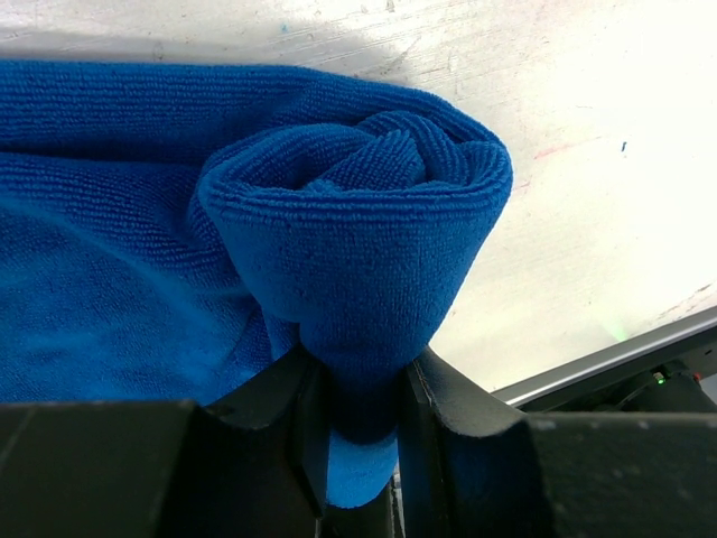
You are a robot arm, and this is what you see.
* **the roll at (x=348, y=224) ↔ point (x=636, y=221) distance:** 174 mm
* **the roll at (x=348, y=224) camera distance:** 82 mm
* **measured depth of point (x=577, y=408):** 307 mm
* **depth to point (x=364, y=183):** 96 mm
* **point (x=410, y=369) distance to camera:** 101 mm
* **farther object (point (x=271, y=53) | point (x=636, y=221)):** point (x=636, y=221)
